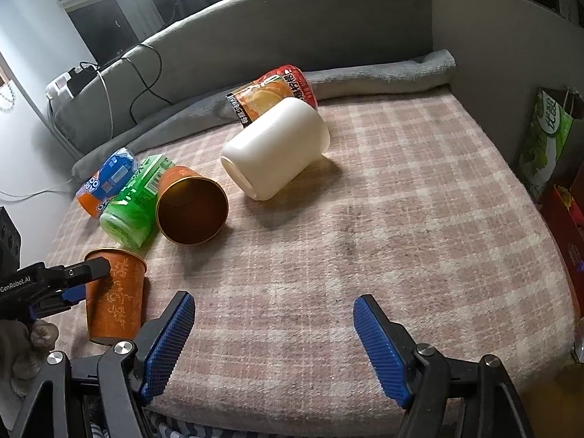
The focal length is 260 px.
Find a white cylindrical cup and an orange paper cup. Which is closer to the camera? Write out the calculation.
White cylindrical cup: at (290, 136), depth ≈ 22.7 cm
Orange paper cup: at (114, 298), depth ≈ 19.7 cm
Compare the depths: 19.7 < 22.7
Closer: orange paper cup
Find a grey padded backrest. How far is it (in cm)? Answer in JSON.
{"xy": [340, 20], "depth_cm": 28.3}
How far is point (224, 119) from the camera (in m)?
0.402
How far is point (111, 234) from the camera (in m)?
0.282
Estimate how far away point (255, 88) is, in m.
0.277
